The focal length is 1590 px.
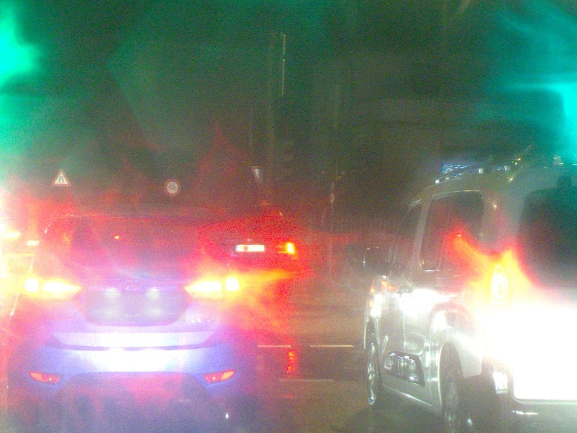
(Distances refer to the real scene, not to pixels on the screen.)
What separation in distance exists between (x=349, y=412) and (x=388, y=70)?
50547 mm

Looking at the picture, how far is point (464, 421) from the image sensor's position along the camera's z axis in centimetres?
830

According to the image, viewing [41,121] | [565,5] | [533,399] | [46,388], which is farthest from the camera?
[41,121]

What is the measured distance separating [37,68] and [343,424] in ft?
146

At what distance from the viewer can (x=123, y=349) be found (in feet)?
33.3

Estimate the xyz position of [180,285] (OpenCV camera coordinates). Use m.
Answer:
(-0.69, 0.44, 10.23)

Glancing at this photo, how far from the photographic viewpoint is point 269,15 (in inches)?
2262

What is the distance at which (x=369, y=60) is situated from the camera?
62.6 m

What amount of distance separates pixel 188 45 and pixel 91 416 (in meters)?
46.1

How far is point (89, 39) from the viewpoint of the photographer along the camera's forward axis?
5656cm

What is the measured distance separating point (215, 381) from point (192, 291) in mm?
591

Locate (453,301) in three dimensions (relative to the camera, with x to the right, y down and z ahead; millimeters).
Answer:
(878, 448, 8486)

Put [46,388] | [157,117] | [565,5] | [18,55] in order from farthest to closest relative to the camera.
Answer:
[18,55] → [157,117] → [565,5] → [46,388]

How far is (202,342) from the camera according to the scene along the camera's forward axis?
10.2m

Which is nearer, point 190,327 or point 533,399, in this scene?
point 533,399

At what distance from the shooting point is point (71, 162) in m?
68.7

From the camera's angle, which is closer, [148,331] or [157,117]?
[148,331]

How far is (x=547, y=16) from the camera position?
17.2 m

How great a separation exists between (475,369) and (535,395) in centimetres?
34

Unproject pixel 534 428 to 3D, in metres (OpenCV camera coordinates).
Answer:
(1.28, 1.10, 8.31)

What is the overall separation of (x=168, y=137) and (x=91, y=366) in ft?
150

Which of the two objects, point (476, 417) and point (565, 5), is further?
point (565, 5)

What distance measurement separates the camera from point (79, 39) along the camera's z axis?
5593 centimetres
